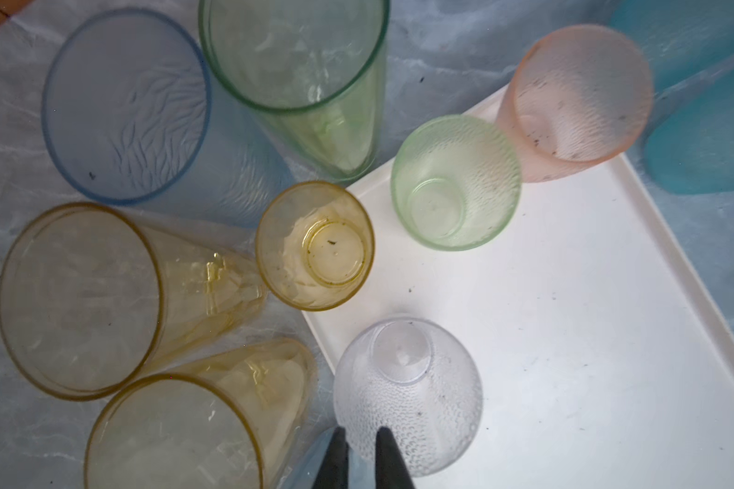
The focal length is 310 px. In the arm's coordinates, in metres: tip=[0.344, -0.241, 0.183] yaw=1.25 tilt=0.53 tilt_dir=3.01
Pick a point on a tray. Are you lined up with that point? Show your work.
Tray: pixel (603, 333)
Going straight down, the gripper lands at: (380, 345)
Gap right in the picture ≈ 0.174 m
Gap up in the picture ≈ 0.012 m
Picture right, in the arm's axes = (cos(yaw), sin(yaw)) = (cos(1.25), sin(1.25)) = (0.315, 0.949)
Picture up, in the arm's axes = (-sin(yaw), cos(yaw)) = (-0.949, 0.315)
Move = gap right × picture right + gap up × picture up = 0.174 × (0.315, 0.949) + 0.012 × (-0.949, 0.315) = (0.043, 0.169) m
Goal = tip + move = (0.344, -0.241) + (0.043, 0.169) = (0.387, -0.072) m
Distance to move = √(0.043² + 0.169²) = 0.174 m
Lined up (within 0.02 m)? 0.174 ≥ 0.02, so no
